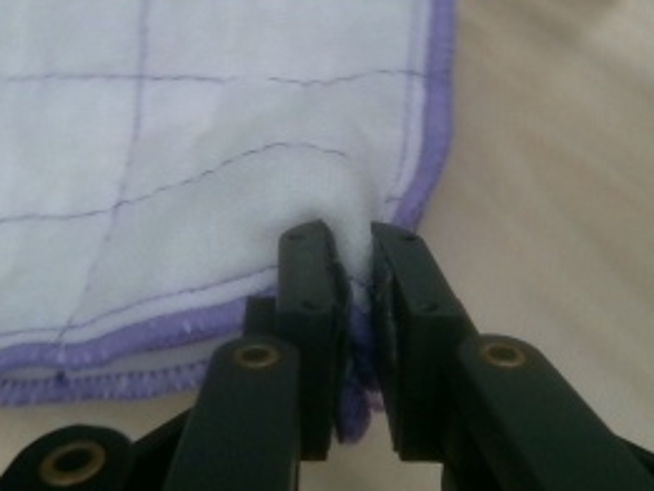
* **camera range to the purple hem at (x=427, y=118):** 14cm
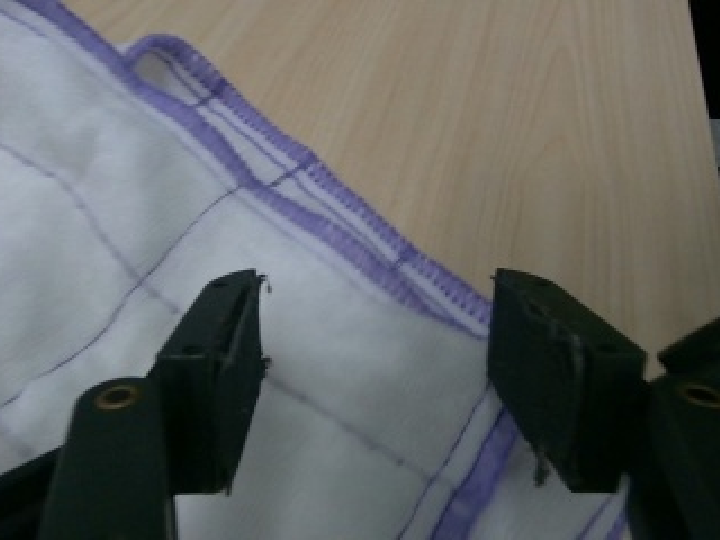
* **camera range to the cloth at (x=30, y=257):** 12cm
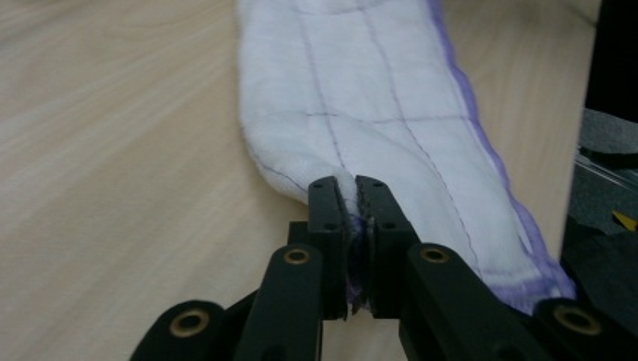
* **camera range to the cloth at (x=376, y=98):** 17cm
